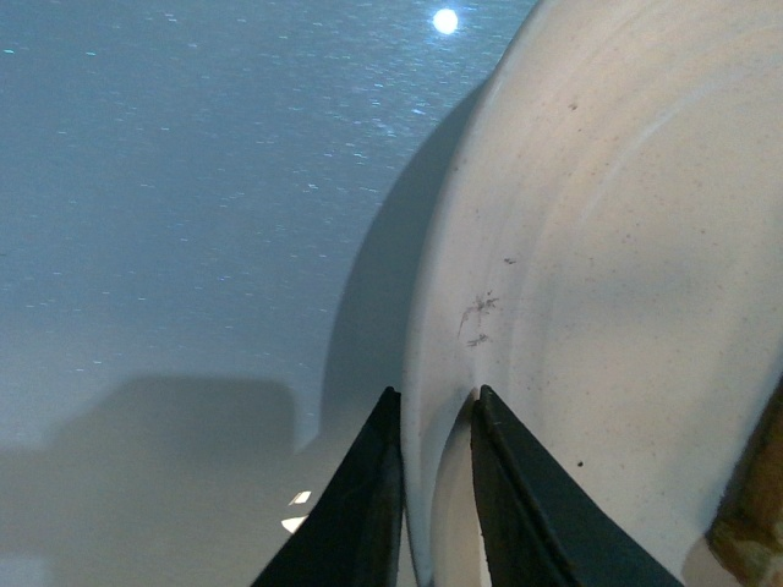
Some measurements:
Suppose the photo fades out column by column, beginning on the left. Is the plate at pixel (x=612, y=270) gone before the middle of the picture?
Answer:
no
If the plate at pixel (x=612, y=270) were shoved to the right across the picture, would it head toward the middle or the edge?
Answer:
the edge
